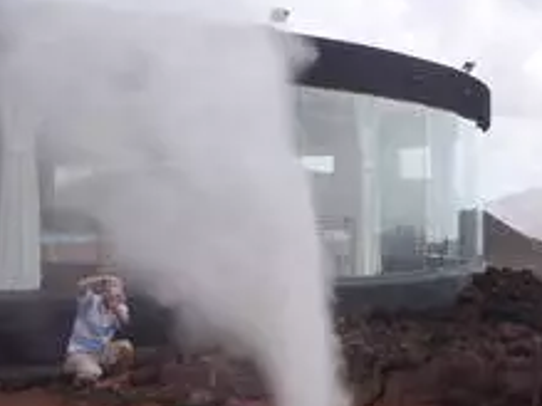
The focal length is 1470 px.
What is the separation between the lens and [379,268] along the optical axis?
68.4 feet

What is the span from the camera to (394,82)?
20689 millimetres

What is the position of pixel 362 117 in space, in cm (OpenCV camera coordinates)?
(128, -119, 2044)

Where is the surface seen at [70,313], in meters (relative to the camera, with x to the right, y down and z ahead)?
(-2.22, 1.22, 16.38)

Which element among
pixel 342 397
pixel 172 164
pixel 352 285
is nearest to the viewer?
pixel 172 164

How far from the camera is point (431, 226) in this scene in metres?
22.7

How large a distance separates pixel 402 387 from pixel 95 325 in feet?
10.6

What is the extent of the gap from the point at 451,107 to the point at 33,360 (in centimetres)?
921

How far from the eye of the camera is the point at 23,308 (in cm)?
1614

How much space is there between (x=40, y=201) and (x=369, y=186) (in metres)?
5.64

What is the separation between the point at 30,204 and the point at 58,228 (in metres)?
0.48

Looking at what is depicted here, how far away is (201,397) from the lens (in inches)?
532

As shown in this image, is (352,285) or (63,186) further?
(352,285)

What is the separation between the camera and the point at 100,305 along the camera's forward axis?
1525 centimetres

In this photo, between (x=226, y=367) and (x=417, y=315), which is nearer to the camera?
(x=226, y=367)

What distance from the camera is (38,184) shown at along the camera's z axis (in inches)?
652

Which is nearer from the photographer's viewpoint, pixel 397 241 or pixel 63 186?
pixel 63 186

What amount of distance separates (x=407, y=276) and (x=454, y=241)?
3087 millimetres

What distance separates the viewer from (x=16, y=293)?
16.2 metres

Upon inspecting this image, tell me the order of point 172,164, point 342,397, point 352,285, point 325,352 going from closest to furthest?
point 325,352 → point 172,164 → point 342,397 → point 352,285

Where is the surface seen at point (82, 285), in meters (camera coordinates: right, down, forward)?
(-1.95, 0.86, 15.34)

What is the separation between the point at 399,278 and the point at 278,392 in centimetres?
1045

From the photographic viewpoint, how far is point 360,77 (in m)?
19.7
